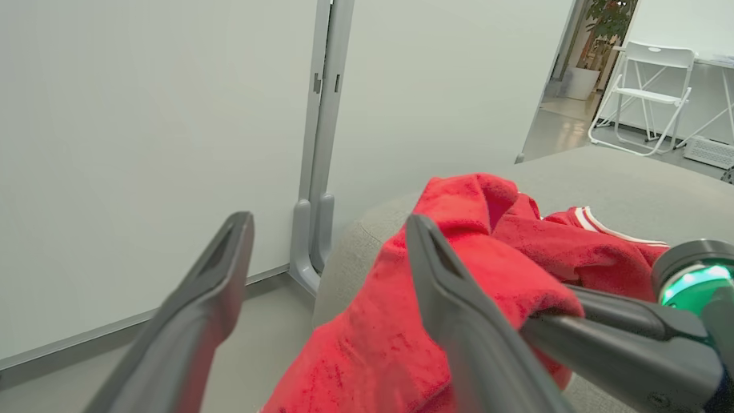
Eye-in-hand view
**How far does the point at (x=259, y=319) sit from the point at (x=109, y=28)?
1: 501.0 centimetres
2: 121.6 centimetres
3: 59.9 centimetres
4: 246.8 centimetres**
3

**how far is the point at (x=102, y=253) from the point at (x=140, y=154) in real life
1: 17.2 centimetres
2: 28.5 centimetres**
1

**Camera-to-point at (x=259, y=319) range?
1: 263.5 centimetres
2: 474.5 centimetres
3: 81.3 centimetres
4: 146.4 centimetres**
3

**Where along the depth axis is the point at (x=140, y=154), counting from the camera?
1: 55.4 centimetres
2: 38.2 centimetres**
1

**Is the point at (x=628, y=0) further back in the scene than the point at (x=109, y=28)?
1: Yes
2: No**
1

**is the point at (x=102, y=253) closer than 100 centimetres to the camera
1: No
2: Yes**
2

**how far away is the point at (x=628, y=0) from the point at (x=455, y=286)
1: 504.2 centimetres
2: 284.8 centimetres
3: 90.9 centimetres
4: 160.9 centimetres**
1

